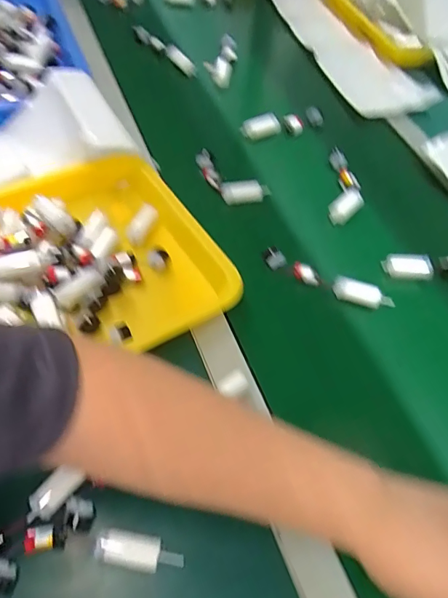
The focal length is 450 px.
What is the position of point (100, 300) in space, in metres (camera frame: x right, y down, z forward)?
(-0.127, 0.002, 0.465)

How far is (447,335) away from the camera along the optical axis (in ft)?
1.89

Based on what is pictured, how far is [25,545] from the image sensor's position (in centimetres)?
33.8

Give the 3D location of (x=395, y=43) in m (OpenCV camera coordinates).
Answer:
(0.330, -0.492, 0.876)

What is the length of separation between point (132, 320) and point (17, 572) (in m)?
0.23

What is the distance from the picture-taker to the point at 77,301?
452 millimetres

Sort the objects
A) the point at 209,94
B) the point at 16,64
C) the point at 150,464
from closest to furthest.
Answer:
the point at 150,464 < the point at 16,64 < the point at 209,94

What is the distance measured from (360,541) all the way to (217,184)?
0.45 m

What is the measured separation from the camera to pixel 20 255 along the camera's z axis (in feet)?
1.49

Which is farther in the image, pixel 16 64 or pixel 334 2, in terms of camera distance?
pixel 334 2

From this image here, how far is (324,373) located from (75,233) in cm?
34.7

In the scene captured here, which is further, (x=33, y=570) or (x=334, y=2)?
(x=334, y=2)

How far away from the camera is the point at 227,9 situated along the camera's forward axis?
98.4 centimetres

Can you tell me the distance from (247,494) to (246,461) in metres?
0.02

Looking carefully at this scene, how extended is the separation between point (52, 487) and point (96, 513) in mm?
40

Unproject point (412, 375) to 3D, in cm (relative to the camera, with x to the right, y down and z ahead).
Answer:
(23.8, 9.7, 57.6)

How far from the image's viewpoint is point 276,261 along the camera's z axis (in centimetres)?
54.2

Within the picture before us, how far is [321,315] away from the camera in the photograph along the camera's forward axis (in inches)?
22.72

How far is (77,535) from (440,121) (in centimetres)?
79.6

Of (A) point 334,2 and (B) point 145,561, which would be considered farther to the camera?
(A) point 334,2

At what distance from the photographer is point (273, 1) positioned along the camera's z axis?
3.208 ft

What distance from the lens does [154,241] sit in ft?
1.70

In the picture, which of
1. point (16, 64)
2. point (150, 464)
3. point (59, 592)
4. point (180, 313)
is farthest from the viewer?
point (16, 64)
